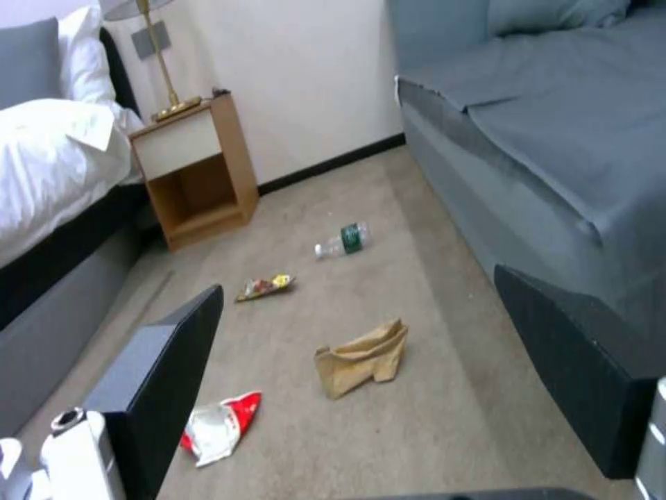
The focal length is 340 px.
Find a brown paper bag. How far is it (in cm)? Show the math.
Location: (362, 358)
Endpoints: (319, 378), (405, 345)
Apparent span = √((405 - 319)² + (378 - 345)²) = 92 px
Actual span ≈ 17.3 cm
Distance = focal length × actual span / apparent span = 340 × 17.3 / 92 = 63.9 cm
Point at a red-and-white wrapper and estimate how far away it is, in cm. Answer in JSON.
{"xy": [218, 427], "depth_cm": 65.7}
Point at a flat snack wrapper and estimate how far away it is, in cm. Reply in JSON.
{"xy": [264, 287], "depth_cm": 105.8}
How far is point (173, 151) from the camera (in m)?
1.487
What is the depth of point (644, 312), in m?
0.295
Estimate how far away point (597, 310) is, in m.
0.093
